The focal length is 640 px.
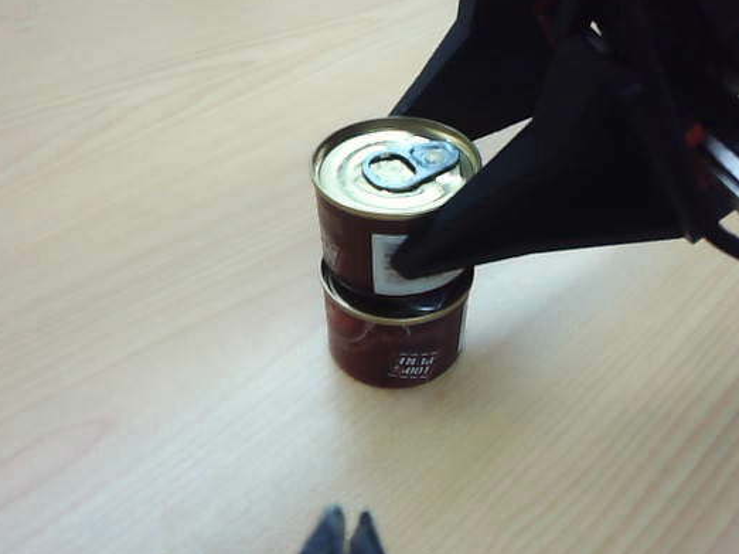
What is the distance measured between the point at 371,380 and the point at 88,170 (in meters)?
0.206

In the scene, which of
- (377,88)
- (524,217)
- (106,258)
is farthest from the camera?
(377,88)

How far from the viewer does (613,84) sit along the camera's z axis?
0.473 feet

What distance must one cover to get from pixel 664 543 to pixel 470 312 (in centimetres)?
11.1

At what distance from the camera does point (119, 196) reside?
1.089 ft

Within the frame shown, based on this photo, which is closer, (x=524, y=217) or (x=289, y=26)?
(x=524, y=217)

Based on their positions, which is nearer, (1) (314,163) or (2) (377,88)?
(1) (314,163)

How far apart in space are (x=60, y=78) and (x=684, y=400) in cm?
40.5

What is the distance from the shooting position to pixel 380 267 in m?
0.201

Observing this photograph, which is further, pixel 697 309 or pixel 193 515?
pixel 697 309

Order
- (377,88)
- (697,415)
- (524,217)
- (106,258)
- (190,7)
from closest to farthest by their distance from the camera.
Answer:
(524,217)
(697,415)
(106,258)
(377,88)
(190,7)

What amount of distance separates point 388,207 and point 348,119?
20.8cm

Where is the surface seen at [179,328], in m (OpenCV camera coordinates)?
(-0.076, 0.021, 0.265)

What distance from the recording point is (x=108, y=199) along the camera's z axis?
0.330 m

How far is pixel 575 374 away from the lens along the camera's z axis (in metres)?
0.242

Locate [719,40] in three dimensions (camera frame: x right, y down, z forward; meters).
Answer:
(0.086, -0.058, 0.153)

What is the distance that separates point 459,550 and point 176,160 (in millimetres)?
253

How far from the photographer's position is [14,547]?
201 mm

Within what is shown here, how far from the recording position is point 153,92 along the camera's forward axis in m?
0.411

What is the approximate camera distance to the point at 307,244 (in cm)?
30.2

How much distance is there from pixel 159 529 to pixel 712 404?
19.5cm

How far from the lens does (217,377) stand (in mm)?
246

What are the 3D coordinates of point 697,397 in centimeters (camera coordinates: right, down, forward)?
(12.2, 4.5, 23.2)
